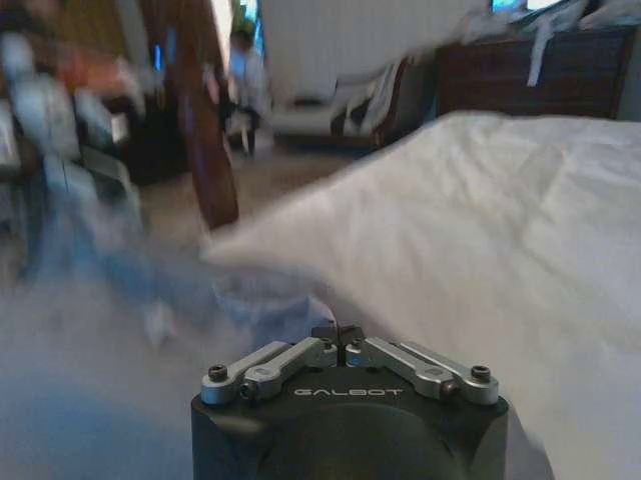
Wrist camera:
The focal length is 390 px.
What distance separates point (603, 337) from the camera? Approximately 0.44 m.
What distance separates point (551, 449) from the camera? Approximately 0.33 m.
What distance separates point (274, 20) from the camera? Approximately 4.15 m.
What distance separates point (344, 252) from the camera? Approximately 0.67 m.
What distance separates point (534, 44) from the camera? Approximately 2.50 m.
